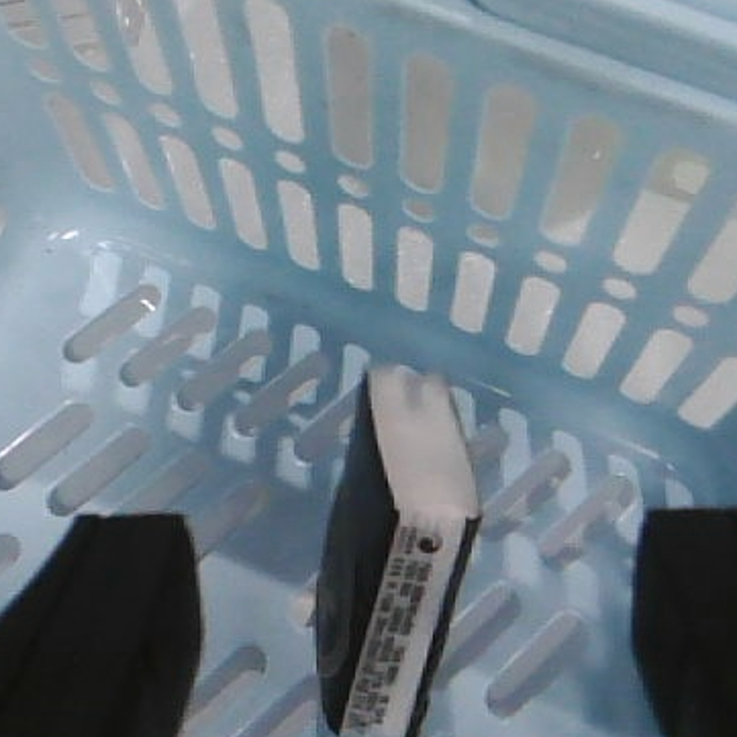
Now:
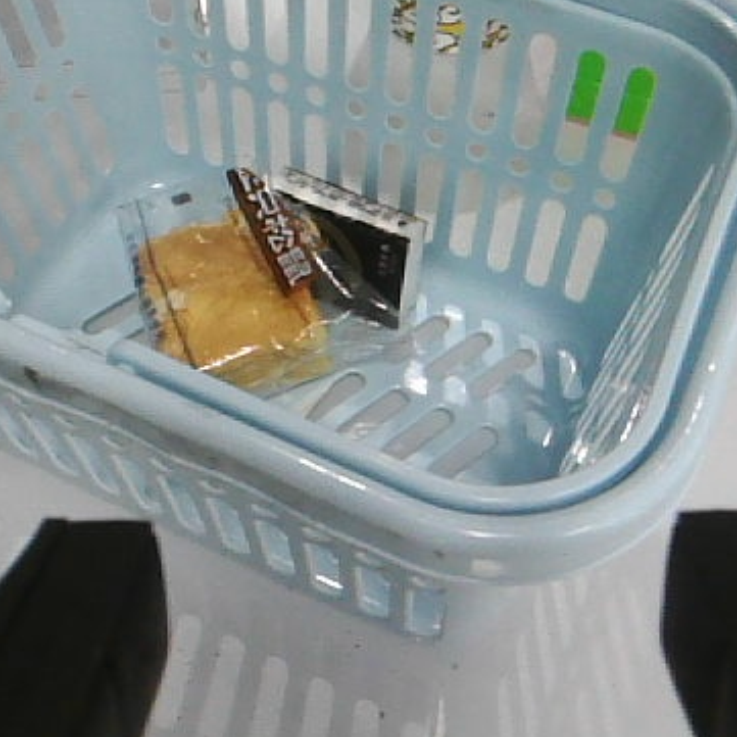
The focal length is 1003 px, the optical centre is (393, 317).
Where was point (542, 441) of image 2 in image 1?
hidden
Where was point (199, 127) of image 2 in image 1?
[122, 167]
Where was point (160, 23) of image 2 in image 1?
[29, 45]
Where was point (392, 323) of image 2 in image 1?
hidden
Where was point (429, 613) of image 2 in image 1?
out of view
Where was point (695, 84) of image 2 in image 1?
out of view
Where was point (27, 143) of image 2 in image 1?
out of view
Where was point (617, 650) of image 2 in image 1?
out of view
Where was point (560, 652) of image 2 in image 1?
out of view
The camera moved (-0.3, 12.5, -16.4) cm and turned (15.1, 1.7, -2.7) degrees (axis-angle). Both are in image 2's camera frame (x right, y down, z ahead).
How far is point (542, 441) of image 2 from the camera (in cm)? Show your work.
Same point in image 1: hidden, so can't triangulate
Depth by eye ≈ 43.9 cm
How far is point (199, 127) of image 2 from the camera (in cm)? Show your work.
Same point in image 1: (122, 167)
Lens distortion: small
Without the rotation = (122, 167) rotated by (-15.1, -1.7, 2.7) degrees = (93, 419)
Shift in y = 419 − 127 = 292 px
Pixels from centre = 419 − 317 = 102 px
Depth = (focal length × move down − pixels from centre × move ahead) / shift = (1003 × 12.5 − 102 × (-16.4)) / 292 = (12537.5 − (-1672.8)) / 292 = 14210.3 / 292 = 48.7 cm
